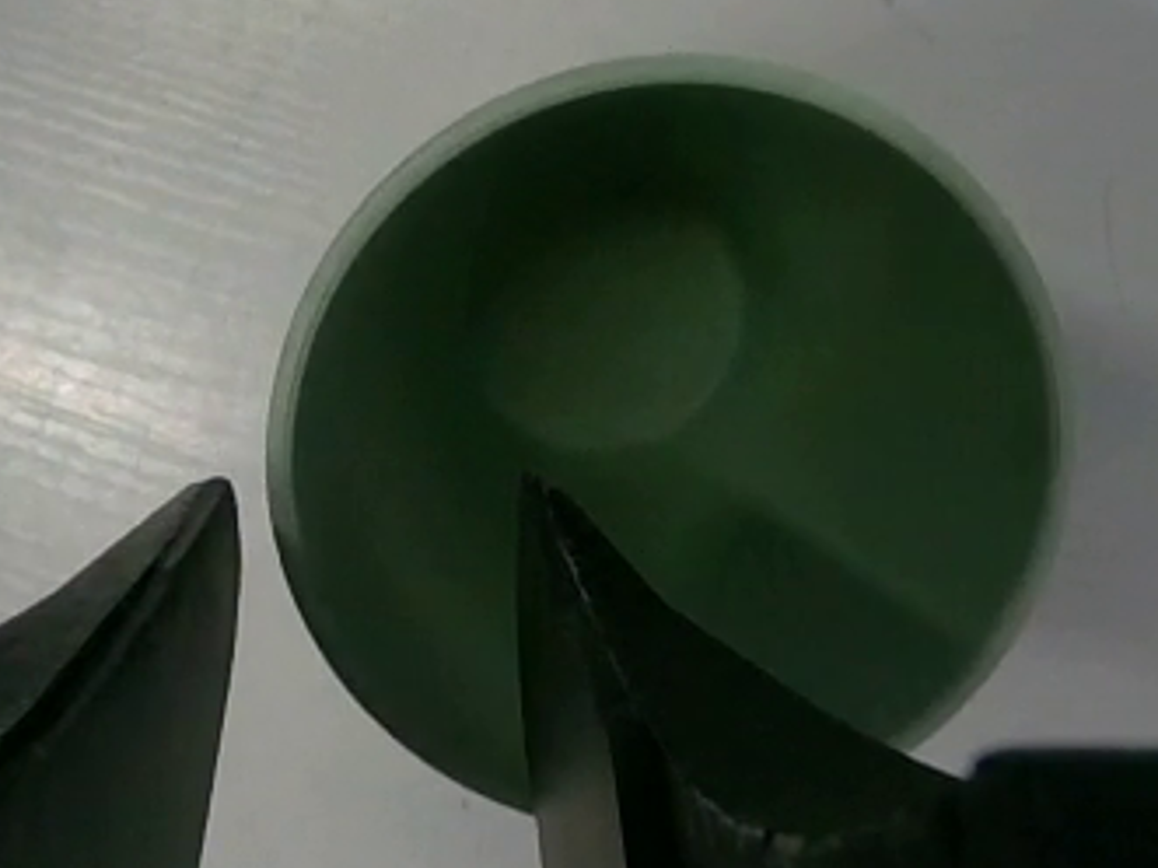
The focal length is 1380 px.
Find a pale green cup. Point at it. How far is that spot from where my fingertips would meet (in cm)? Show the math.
Where the fingertips would meet: pixel (370, 520), depth ~ 14.9 cm
Pale green cup: pixel (673, 411), depth ~ 23.2 cm
Forward = object depth - fingertip depth = 23.2 - 14.9 = 8.3 cm
Right of the fingertips ~ 4.8 cm
Down from the fingertips ~ -0.8 cm
Distance = sqrt(forward**2 + right**2 + down**2) = sqrt(8.3**2 + 4.8**2 + (-0.8)**2) = 9.6 cm
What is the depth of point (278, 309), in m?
0.24
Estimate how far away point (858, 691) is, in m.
0.15
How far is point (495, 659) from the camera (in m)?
0.16
